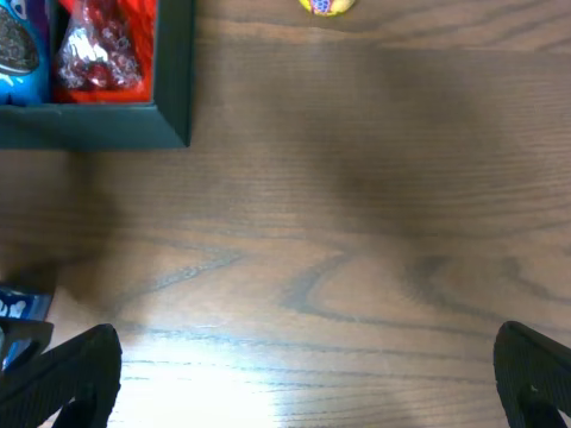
If a grasp were aimed at the exact centre of this view, on which side of the red pouch at pixel (106, 19) would the gripper close, left or right? Right
If the image were flipped left-to-right, on which side of the red pouch at pixel (106, 19) would the blue mint packet at pixel (2, 302) be, left or right? Right
Viewed in portrait after an anticlockwise quarter-turn, does the blue mint packet at pixel (2, 302) lie toward the bottom or top? Bottom
